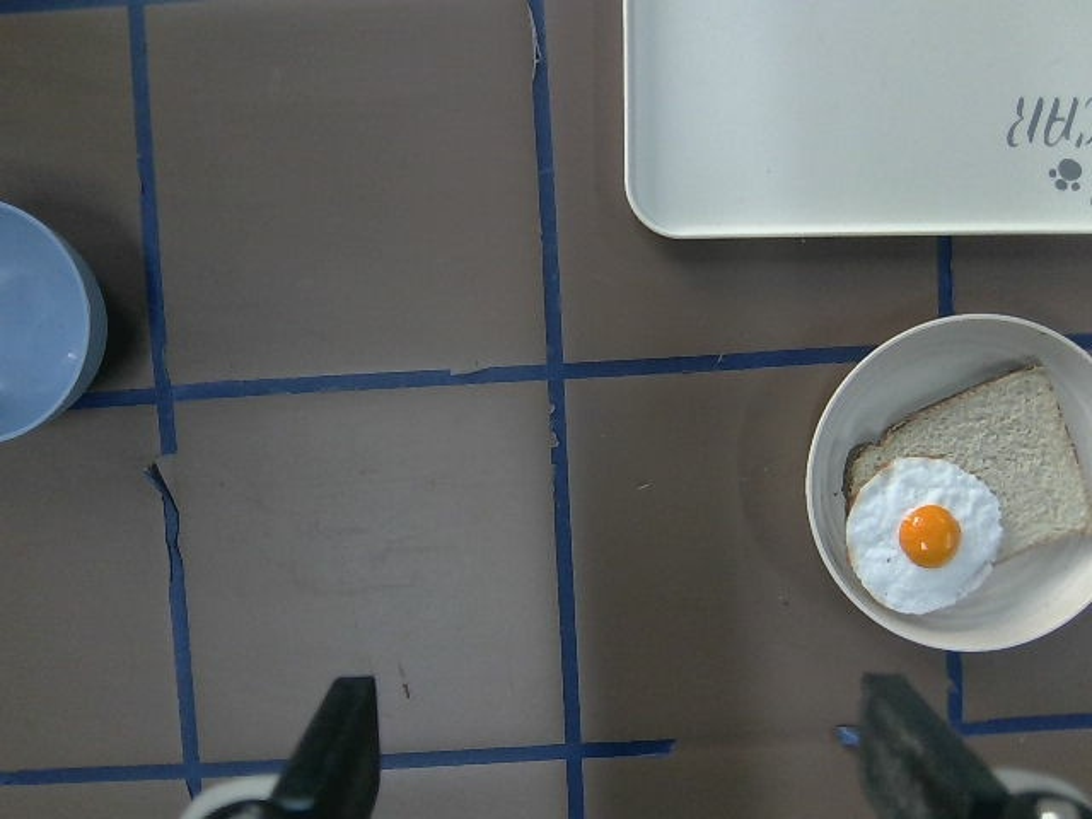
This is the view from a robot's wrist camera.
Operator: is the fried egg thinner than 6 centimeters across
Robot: No
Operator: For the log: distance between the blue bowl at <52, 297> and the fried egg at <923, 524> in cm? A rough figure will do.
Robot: 54 centimeters
